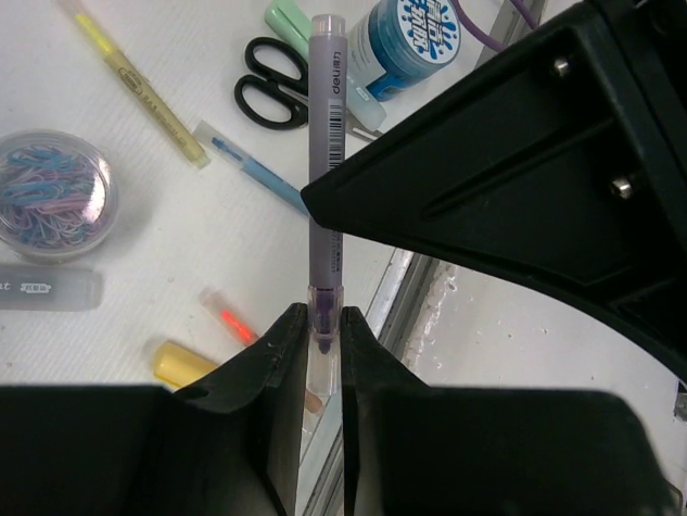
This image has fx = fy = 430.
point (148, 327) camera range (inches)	10.1
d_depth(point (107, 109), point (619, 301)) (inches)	6.0
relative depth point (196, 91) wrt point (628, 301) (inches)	7.2
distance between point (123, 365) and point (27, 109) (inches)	6.0
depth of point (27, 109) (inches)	9.1
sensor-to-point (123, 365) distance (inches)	9.8
